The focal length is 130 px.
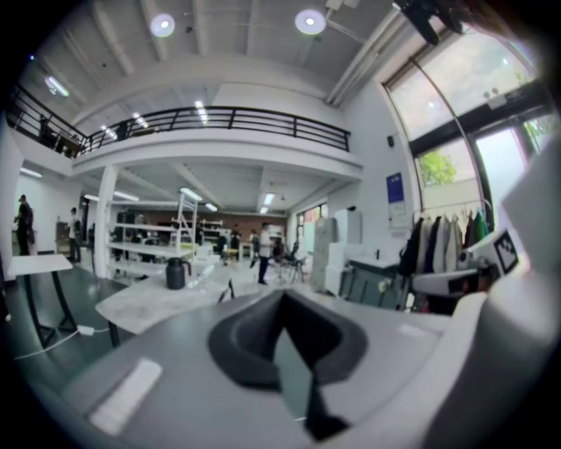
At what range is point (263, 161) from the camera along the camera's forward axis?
2049mm

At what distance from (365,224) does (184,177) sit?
4159mm

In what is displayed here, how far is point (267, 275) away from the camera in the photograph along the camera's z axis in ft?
13.656

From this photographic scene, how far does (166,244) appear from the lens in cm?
576.5

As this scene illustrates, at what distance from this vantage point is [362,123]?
2.211 meters

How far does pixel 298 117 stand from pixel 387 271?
3.247 meters

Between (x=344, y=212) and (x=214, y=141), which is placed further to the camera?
(x=344, y=212)

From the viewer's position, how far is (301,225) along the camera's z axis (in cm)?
542.8

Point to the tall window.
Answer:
[461, 84]

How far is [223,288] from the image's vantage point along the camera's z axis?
84.9 centimetres

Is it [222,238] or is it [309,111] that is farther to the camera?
[222,238]

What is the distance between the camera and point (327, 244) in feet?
9.373

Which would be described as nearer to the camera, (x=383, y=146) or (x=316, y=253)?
(x=383, y=146)

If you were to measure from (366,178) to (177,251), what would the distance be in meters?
3.631

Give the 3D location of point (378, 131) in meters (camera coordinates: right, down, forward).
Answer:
(1.839, -1.764, 1.863)

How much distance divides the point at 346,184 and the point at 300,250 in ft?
9.008

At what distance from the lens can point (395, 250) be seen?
1.663 meters

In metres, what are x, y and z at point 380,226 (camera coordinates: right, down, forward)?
(1.737, 0.031, 1.987)
